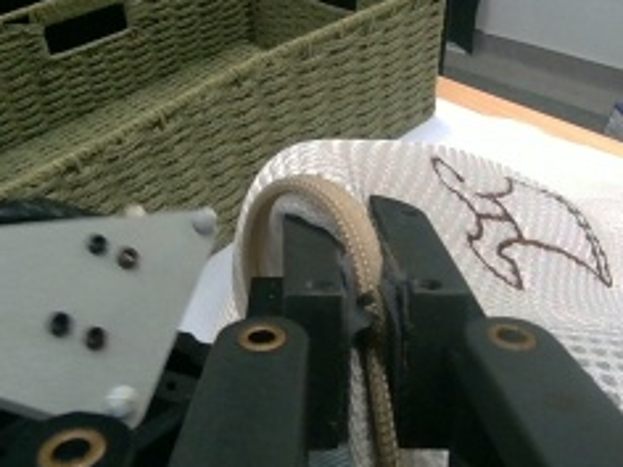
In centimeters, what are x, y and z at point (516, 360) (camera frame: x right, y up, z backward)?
(2.4, -1.5, -6.7)

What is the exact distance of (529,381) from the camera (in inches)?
2.50

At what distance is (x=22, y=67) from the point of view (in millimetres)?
488

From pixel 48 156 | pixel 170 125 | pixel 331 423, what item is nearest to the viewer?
pixel 331 423

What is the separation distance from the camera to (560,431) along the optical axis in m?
0.06

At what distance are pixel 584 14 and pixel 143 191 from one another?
1.59 metres

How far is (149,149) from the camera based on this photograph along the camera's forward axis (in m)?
0.32

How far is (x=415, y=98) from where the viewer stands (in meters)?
0.46

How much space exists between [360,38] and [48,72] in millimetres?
293

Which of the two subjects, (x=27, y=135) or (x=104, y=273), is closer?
(x=104, y=273)

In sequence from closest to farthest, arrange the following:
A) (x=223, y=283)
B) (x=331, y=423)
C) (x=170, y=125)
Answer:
(x=331, y=423), (x=170, y=125), (x=223, y=283)

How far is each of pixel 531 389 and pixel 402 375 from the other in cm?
2.1

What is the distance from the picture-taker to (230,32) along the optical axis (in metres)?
0.61

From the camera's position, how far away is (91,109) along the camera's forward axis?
54.7cm

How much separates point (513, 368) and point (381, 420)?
0.084ft

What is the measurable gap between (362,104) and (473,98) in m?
0.14

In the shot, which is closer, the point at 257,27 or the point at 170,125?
the point at 170,125

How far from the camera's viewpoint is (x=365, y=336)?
89 mm

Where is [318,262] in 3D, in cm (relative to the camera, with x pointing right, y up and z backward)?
(0.1, -0.5, -9.1)

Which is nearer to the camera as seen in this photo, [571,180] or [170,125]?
[170,125]

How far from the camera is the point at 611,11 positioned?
1.50 m

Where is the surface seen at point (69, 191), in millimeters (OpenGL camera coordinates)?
(-128, 22, -300)

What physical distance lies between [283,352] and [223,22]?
58.7cm
